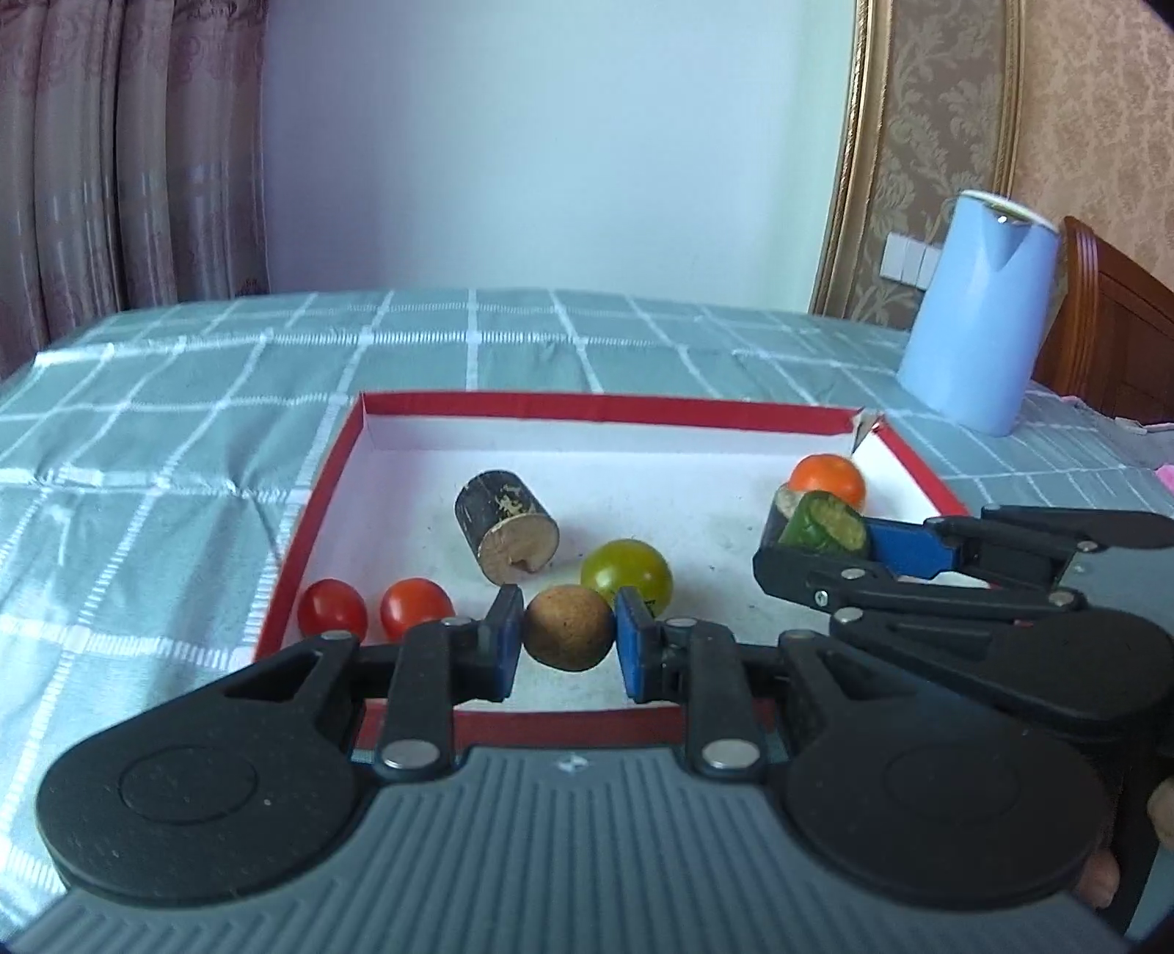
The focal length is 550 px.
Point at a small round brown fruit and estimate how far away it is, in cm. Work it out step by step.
Location: (569, 624)
Edges: (568, 585), (568, 671)
Apparent span = 671 - 585 = 86 px
True span ≈ 2.2 cm
Depth = focal length × true span / apparent span = 550 × 2.2 / 86 = 14.1 cm
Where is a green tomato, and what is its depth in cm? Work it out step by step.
Location: (617, 564)
Edges: (582, 566), (672, 582)
Apparent span = √((672 - 582)² + (582 - 566)²) = 91 px
True span ≈ 3.4 cm
Depth = focal length × true span / apparent span = 550 × 3.4 / 91 = 20.5 cm
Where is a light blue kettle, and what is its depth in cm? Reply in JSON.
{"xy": [976, 339], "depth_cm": 40.6}
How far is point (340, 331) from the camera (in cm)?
43.4
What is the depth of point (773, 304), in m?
1.06
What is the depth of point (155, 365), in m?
0.35
